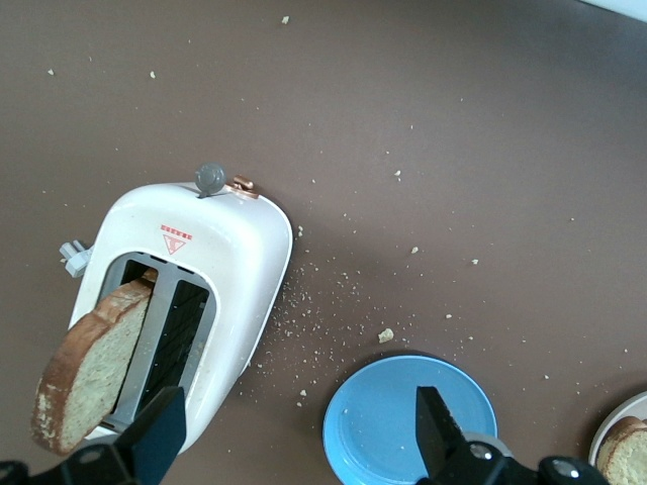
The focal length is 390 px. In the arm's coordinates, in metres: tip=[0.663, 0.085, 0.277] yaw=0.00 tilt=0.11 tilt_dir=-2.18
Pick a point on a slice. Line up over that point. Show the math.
Slice: pixel (79, 386)
Where the gripper would land: (334, 256)
Error right in the image ≈ -0.150 m
Error up in the image ≈ -0.036 m
Image right, in the arm's axes = (cos(yaw), sin(yaw)) = (cos(0.00), sin(0.00)) = (1.000, 0.000)
Image up, in the arm's axes = (-sin(yaw), cos(yaw)) = (0.000, 1.000)
Move = error right * image right + error up * image up = -0.150 * (1.000, 0.000) + (-0.036) * (0.000, 1.000) = (-0.150, -0.036) m
Goal = tip + move = (0.663, 0.085) + (-0.150, -0.036) = (0.513, 0.049) m
Distance to move = sqrt((-0.150)^2 + (-0.036)^2) = 0.154 m
Lined up before moving (within 0.02 m)? 0.154 >= 0.02, so no
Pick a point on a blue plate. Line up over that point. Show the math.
Blue plate: pixel (369, 423)
Where the gripper would land: (334, 256)
Error right in the image ≈ 0.040 m
Error up in the image ≈ -0.203 m
Image right, in the arm's axes = (cos(yaw), sin(yaw)) = (cos(0.00), sin(0.00)) = (1.000, 0.000)
Image up, in the arm's axes = (-sin(yaw), cos(yaw)) = (0.000, 1.000)
Move = error right * image right + error up * image up = 0.040 * (1.000, 0.000) + (-0.203) * (0.000, 1.000) = (0.040, -0.203) m
Goal = tip + move = (0.663, 0.085) + (0.040, -0.203) = (0.703, -0.118) m
Distance to move = sqrt(0.040^2 + (-0.203)^2) = 0.207 m
Lined up before moving (within 0.02 m)? 0.207 >= 0.02, so no
